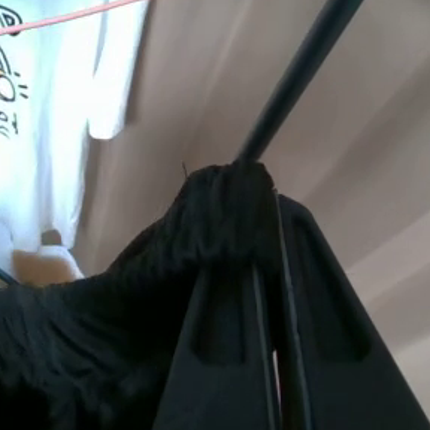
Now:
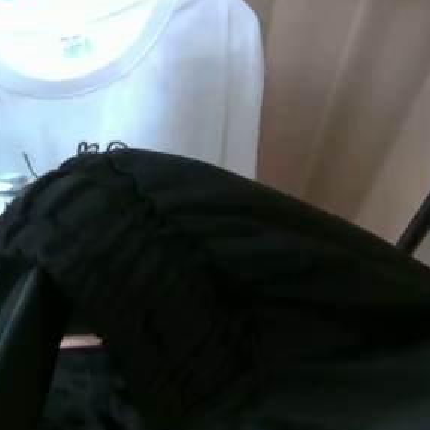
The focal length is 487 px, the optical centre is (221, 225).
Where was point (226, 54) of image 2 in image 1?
out of view
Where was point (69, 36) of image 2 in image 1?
out of view
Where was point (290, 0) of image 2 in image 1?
out of view
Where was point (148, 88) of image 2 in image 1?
out of view
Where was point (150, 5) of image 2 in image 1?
out of view
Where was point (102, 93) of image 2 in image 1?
out of view
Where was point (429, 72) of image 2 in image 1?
hidden
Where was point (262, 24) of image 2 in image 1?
out of view
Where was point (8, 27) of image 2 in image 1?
out of view
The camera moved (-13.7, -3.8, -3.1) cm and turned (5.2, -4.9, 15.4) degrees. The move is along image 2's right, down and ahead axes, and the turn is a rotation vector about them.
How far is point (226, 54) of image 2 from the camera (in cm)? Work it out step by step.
In image 1: out of view, so can't triangulate
Depth by eye ≈ 57.5 cm
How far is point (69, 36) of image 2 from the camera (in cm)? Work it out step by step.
In image 1: out of view, so can't triangulate
Depth by eye ≈ 46.3 cm
